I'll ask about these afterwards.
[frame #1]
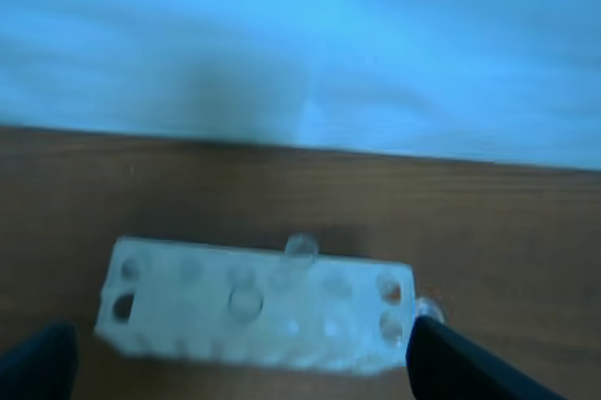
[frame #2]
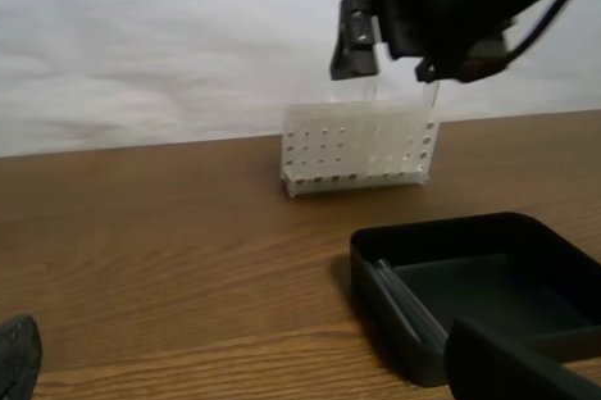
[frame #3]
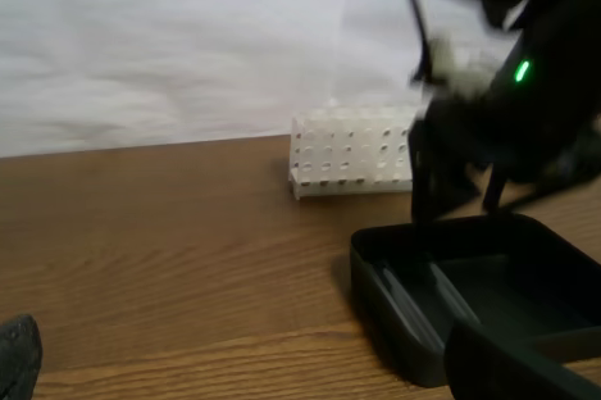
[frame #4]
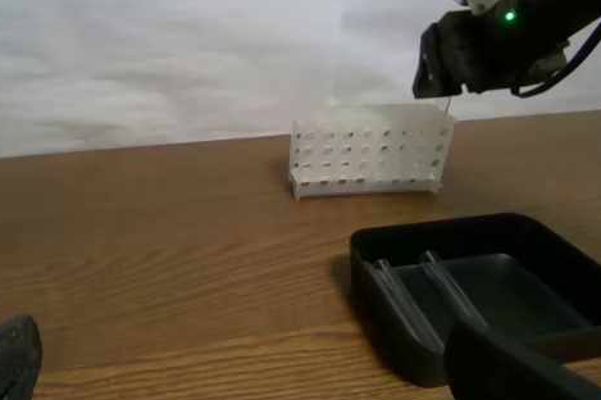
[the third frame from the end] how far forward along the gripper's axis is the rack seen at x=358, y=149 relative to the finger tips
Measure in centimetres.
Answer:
38.3
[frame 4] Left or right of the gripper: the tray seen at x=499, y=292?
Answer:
right
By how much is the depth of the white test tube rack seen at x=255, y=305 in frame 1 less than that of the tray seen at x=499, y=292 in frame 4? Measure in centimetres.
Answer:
12.0
